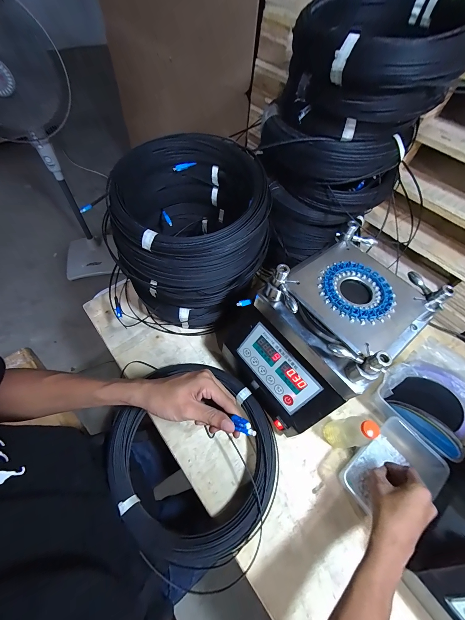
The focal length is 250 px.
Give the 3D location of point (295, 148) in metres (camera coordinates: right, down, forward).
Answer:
(0.128, -0.330, 0.509)

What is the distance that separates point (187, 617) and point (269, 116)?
1.700 meters

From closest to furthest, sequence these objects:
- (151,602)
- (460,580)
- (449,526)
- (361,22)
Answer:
(460,580) → (151,602) → (449,526) → (361,22)

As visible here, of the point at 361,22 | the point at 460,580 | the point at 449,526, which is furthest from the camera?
the point at 361,22

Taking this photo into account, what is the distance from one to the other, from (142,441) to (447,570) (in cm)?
54.3

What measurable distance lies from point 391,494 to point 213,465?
30.0 centimetres

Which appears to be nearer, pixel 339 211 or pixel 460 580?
pixel 460 580

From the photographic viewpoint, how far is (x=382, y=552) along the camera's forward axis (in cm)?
33.2

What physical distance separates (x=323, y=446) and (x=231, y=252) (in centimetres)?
44.1

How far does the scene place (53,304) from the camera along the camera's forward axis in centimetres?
156.2

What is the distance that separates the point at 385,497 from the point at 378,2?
34.74 inches

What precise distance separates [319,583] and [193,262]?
577 mm

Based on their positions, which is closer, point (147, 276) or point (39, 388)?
point (39, 388)

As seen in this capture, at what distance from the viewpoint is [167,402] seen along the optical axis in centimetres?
31.7

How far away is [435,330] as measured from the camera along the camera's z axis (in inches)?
27.59

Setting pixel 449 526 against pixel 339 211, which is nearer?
pixel 449 526

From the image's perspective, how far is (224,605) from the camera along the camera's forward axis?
3.120ft

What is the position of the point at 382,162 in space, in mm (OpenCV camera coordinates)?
(304, -301, 516)

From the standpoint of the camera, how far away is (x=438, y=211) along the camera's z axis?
0.669 meters

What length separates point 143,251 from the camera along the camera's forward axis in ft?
1.350

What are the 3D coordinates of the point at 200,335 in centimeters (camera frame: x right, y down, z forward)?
(-8.3, 6.5, 62.8)

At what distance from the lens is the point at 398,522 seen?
13.96 inches

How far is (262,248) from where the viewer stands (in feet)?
1.632
